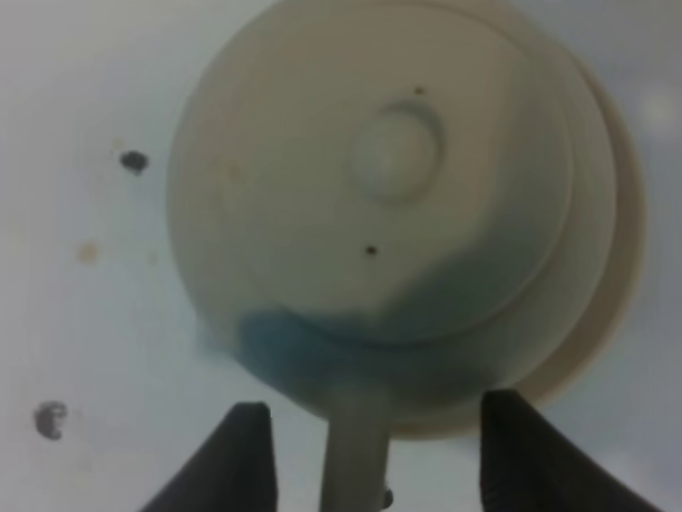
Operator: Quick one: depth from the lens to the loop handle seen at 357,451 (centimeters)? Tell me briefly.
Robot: Close to 11.4 centimeters.
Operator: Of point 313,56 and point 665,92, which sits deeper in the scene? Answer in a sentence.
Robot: Point 665,92 is more distant.
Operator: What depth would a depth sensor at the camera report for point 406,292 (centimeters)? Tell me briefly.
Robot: 10.9 centimeters from the camera.
